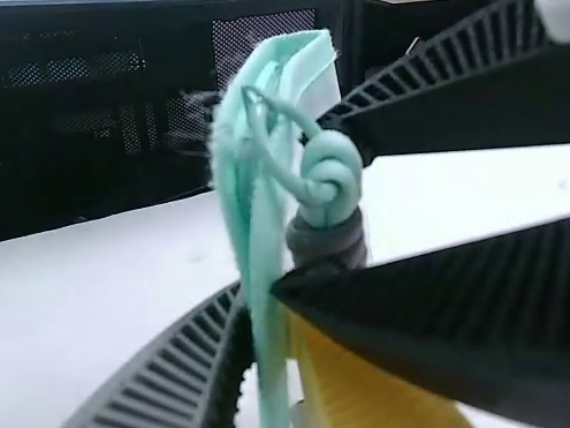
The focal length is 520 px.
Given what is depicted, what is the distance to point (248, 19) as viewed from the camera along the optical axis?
0.527m

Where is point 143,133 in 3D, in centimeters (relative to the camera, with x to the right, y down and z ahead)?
(-15.5, -8.9, 57.2)

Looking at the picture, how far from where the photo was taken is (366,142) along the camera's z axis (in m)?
0.138

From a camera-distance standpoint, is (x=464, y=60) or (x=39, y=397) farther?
(x=39, y=397)

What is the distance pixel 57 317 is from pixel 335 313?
0.326 metres

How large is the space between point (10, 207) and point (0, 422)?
1.167ft

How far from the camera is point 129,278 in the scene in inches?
15.93

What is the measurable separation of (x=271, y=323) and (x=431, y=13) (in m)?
2.265

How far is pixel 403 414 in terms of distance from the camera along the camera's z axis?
0.083m

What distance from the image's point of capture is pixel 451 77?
0.111 metres

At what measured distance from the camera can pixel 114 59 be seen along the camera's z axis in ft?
1.623

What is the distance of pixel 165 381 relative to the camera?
0.096m

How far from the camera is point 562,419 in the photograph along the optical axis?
2.61 inches

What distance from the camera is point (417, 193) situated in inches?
19.86

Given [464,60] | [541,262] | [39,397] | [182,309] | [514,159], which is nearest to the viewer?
[541,262]

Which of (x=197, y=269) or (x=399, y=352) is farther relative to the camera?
(x=197, y=269)

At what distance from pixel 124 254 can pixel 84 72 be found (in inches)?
7.39

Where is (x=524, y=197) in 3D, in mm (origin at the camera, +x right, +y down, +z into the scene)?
(227, -15, 490)

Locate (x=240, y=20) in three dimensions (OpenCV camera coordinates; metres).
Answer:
(-0.046, -0.196, 0.523)

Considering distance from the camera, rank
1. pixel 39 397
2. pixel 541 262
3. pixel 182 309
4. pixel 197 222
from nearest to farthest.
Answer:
pixel 541 262 → pixel 39 397 → pixel 182 309 → pixel 197 222

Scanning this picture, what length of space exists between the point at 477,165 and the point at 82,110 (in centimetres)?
41.4

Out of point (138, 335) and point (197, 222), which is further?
point (197, 222)

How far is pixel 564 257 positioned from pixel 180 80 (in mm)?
519
